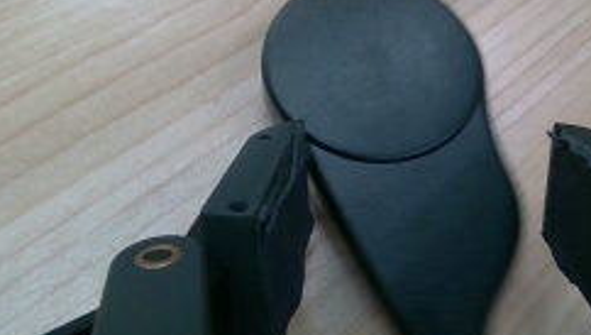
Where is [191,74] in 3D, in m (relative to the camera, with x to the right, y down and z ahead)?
(-0.024, -0.022, 0.131)

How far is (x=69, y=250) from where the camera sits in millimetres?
114

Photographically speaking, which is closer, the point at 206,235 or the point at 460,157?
the point at 206,235

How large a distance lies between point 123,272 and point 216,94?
0.227 feet

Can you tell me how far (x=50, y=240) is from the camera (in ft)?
0.38

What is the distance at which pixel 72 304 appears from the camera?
109mm

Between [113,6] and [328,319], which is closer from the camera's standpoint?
[328,319]

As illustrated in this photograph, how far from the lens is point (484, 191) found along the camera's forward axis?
109mm

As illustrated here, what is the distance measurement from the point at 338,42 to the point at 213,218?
65 mm

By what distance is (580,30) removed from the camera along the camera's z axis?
13.6 cm

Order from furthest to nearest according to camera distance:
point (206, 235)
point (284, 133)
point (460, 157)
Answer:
point (460, 157) > point (284, 133) > point (206, 235)

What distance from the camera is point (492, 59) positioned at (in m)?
0.13

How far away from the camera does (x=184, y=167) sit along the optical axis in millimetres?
121

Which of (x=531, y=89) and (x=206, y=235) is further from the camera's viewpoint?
(x=531, y=89)

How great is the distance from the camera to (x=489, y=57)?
0.13 meters

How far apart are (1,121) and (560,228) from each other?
0.12 meters

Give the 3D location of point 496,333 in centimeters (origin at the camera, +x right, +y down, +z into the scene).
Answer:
(4.1, 3.4, 10.4)

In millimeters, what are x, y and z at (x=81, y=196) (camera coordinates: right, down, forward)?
(-44, 6, 118)

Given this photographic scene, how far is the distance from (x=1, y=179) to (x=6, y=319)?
2.9 cm

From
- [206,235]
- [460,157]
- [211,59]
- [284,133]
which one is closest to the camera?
[206,235]

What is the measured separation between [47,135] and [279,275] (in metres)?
0.07

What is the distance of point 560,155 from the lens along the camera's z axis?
0.274 ft

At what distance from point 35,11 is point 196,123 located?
0.05m
